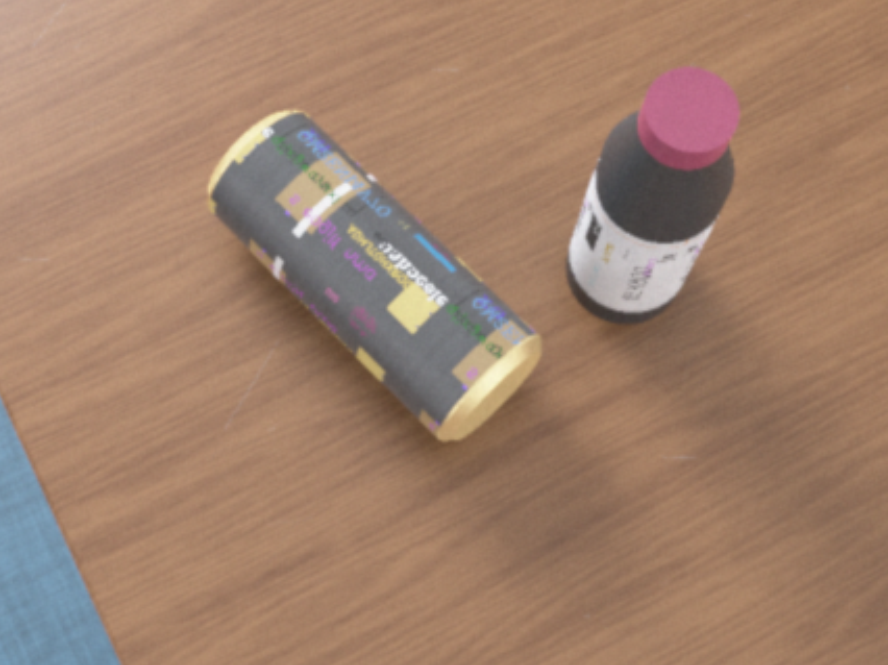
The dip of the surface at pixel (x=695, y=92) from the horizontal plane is 0 degrees.
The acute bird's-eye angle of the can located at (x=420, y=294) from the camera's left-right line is 45 degrees.
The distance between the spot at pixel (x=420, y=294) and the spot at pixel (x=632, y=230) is 8.0 cm.
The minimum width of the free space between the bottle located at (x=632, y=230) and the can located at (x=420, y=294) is 3.1 cm.
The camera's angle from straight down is 19 degrees.
